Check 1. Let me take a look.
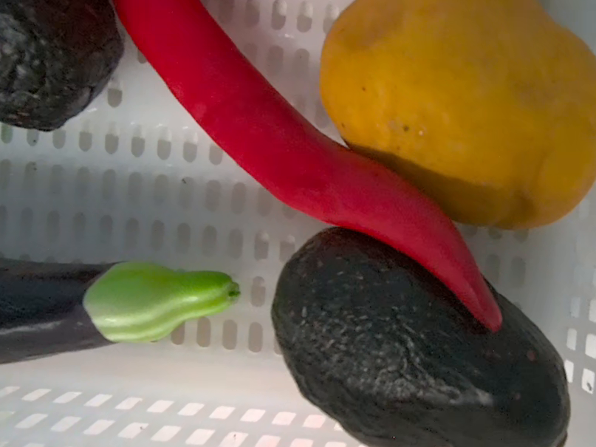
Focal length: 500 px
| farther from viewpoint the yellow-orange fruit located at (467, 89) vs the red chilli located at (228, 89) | the red chilli |
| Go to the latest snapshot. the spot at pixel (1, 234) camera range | 9.5 in |
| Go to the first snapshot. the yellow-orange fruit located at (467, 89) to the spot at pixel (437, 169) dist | 0.9 in |
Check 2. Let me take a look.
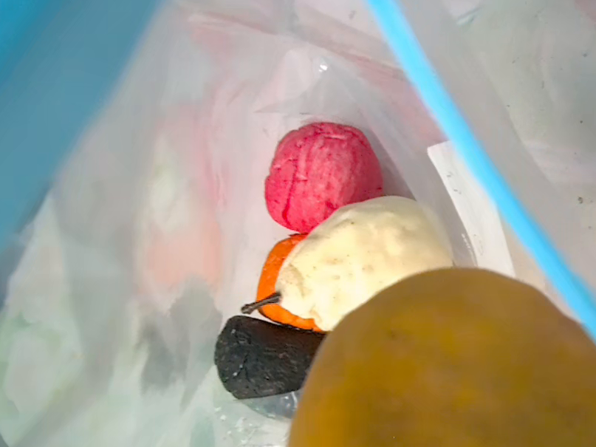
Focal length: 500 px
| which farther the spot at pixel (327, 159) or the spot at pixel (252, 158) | the spot at pixel (252, 158) |
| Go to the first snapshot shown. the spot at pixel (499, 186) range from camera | 5.3 in |
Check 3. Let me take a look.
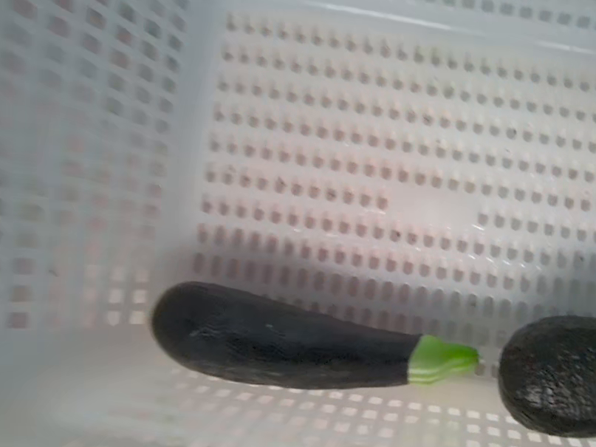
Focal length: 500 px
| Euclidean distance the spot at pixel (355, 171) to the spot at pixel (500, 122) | 3.4 in |
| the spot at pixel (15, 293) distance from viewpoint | 9.9 in |
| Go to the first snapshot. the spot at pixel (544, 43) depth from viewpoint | 5.0 in |
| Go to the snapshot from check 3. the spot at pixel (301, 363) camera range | 9.9 in |
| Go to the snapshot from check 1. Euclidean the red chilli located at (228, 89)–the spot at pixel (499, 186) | 3.6 in |
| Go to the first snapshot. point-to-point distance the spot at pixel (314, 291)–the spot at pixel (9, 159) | 5.9 in |
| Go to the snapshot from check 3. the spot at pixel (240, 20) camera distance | 12.7 in |
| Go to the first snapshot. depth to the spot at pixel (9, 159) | 9.5 in |
